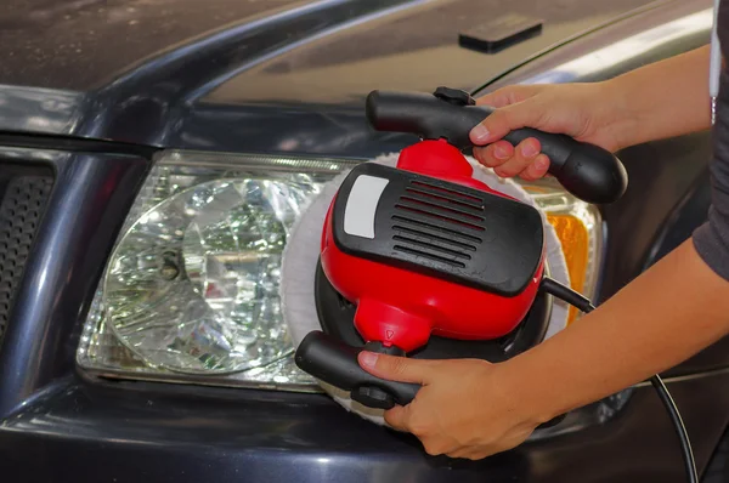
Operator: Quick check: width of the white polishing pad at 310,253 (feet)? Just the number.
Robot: 0.8
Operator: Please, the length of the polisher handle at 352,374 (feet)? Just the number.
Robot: 0.7
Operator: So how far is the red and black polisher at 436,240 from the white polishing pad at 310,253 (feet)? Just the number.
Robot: 0.6
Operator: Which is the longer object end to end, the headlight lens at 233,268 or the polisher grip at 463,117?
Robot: headlight lens
